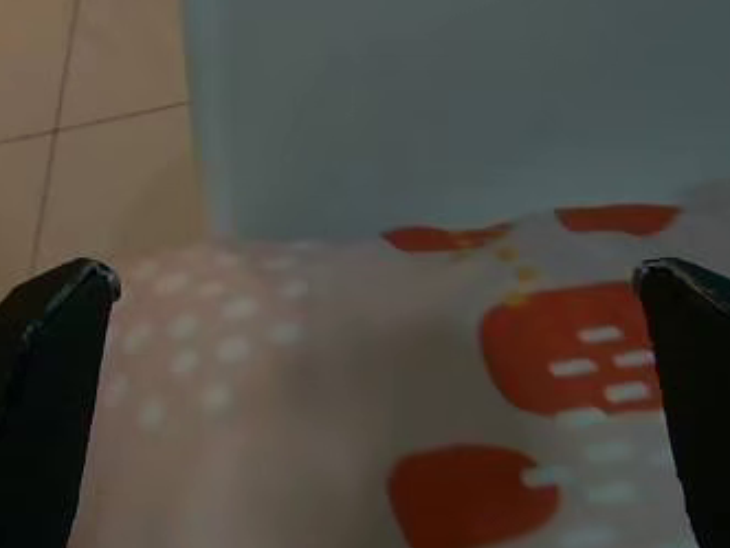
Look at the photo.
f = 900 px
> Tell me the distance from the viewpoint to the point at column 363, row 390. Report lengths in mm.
368
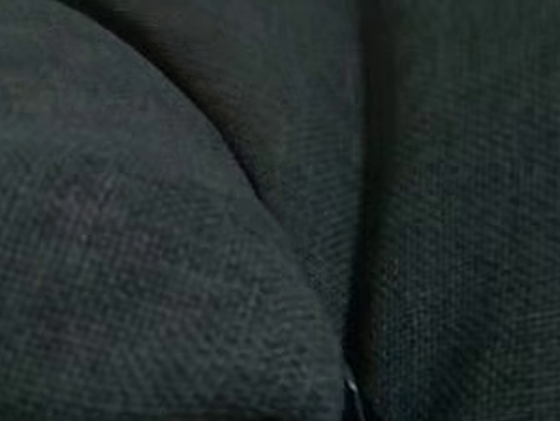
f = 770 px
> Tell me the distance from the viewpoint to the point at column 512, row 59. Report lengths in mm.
110
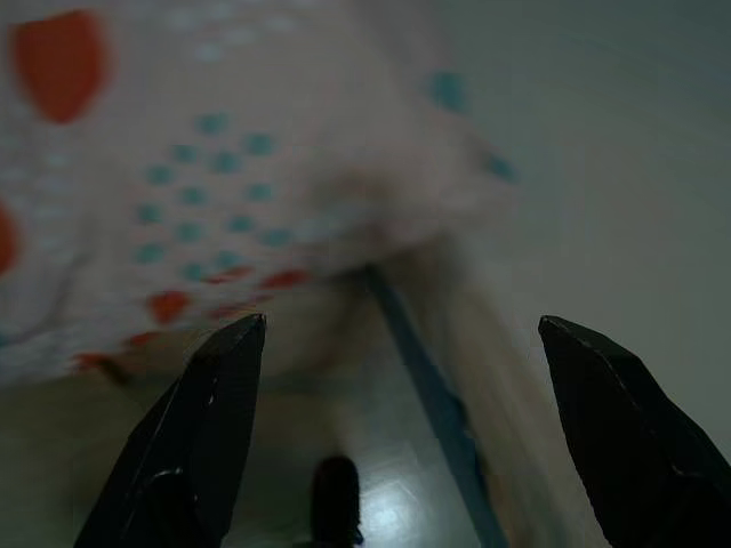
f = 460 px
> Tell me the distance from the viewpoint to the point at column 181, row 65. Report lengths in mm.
290
